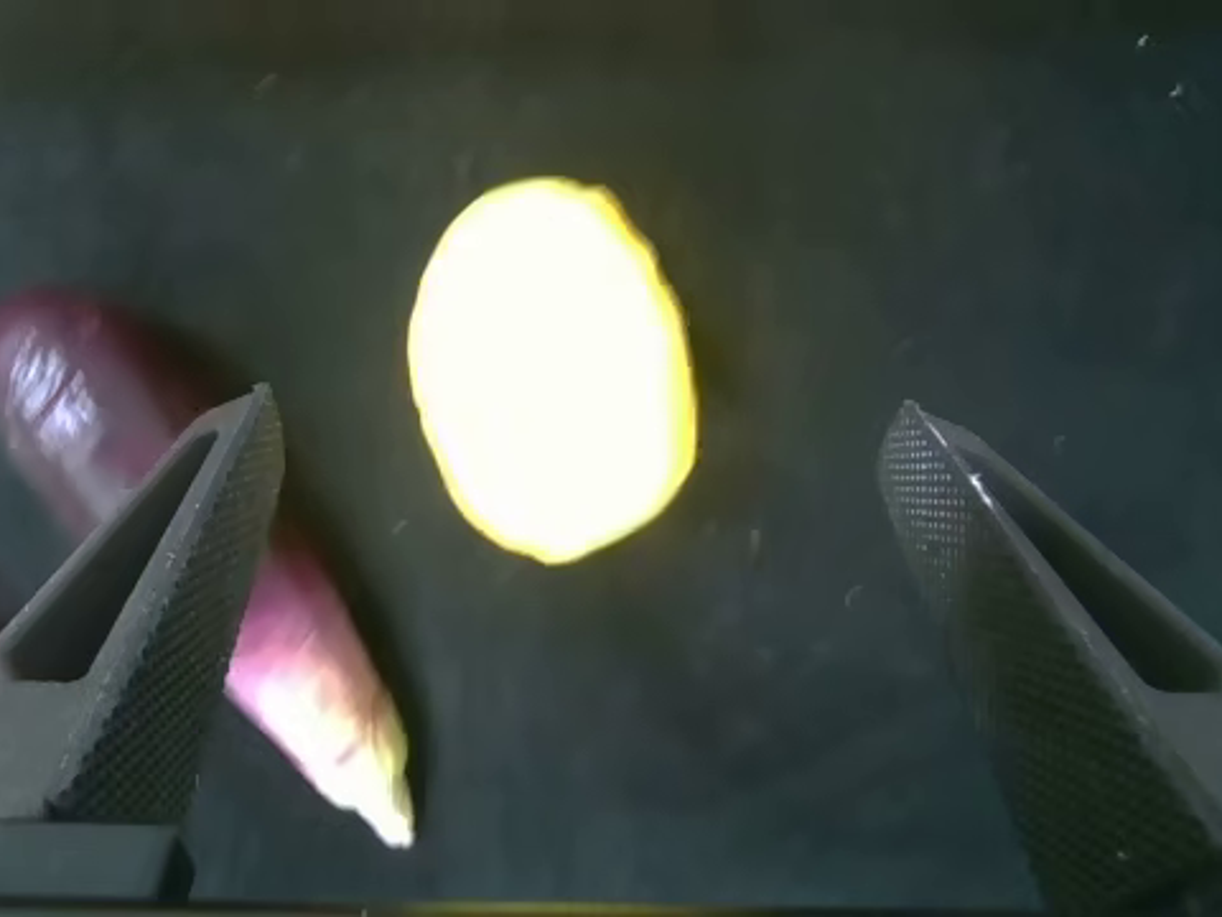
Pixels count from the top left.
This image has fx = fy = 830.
> I'm about to grab the bumpy yellow lemon at [543, 347]. How wide is it? Tell me briefly.
Close to 0.056 metres.
> From this vantage point, how far off is the bumpy yellow lemon at [543, 347]? Tell me briefly.
Depth: 0.159 metres.
